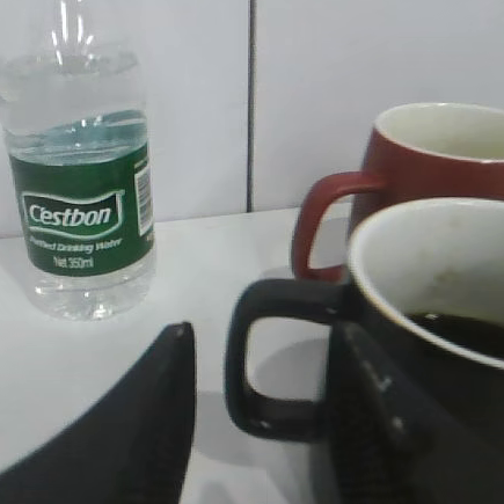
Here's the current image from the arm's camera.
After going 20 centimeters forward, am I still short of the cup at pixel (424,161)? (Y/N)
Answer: N
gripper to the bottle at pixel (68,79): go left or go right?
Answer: left
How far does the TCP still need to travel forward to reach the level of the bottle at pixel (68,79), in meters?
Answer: 0.122
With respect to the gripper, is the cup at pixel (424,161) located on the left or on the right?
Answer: right
